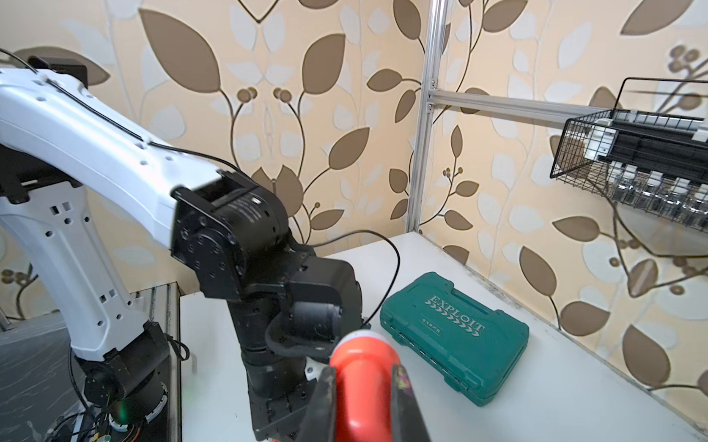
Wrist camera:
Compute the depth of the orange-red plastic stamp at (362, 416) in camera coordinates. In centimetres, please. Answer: about 7.3 cm
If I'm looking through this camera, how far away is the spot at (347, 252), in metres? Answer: about 0.865 m
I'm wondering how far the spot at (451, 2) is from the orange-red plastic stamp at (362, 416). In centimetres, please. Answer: about 91.8 cm
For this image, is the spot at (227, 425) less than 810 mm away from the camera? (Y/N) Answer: Y
